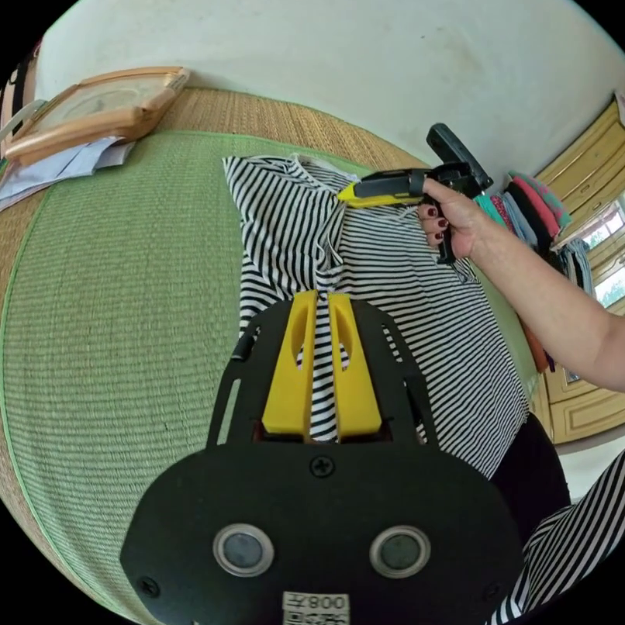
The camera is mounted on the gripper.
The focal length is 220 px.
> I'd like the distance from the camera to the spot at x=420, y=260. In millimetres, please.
Close to 364 mm.
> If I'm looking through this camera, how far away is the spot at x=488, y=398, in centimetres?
It's 30.1 cm away.
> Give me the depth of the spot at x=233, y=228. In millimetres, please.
That's 235 mm.
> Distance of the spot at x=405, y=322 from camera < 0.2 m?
No
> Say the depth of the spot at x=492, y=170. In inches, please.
30.2 in, roughly.
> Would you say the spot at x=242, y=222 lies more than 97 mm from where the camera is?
Yes
